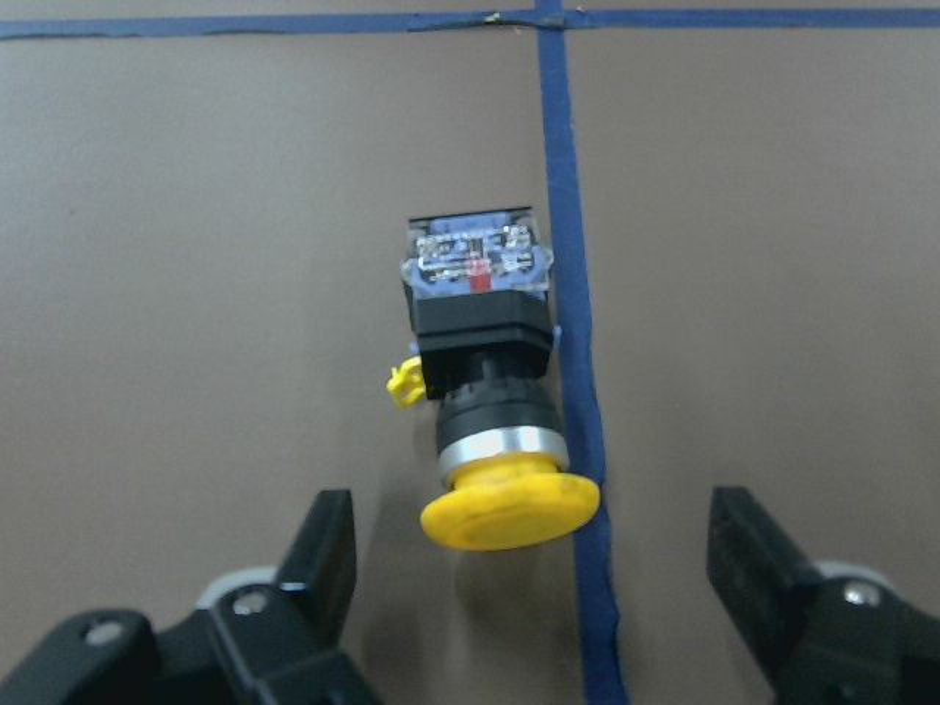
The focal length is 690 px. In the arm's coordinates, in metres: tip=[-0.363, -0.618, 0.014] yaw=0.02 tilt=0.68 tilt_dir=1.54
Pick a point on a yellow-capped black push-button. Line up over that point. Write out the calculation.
Yellow-capped black push-button: at (494, 398)
Where the gripper would land: (531, 516)
Gap right in the picture ≈ -0.009 m
Gap up in the picture ≈ 0.021 m
Picture right, in the arm's axes = (cos(yaw), sin(yaw)) = (cos(0.02), sin(0.02)) = (1.000, 0.020)
Picture up, in the arm's axes = (-sin(yaw), cos(yaw)) = (-0.020, 1.000)
Move = gap right * picture right + gap up * picture up = -0.009 * (1.000, 0.020) + 0.021 * (-0.020, 1.000) = (-0.009, 0.021) m
Goal = tip + move = (-0.363, -0.618) + (-0.009, 0.021) = (-0.372, -0.597) m
Length of the move = sqrt((-0.009)^2 + 0.021^2) = 0.023 m
Already lined up (within 0.02 m)? 0.023 >= 0.02, so no
